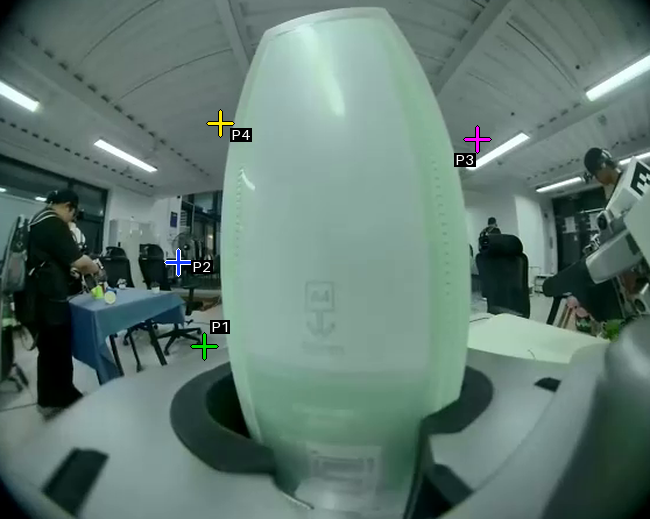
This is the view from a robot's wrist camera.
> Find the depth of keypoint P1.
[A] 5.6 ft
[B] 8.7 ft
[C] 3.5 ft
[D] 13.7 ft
A
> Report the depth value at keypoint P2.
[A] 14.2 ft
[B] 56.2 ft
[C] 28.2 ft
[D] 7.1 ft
A
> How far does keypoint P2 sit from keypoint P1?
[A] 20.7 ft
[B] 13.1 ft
B
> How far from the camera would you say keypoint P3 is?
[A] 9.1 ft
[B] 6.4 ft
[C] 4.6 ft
B
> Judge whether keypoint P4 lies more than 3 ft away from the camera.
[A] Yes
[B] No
A
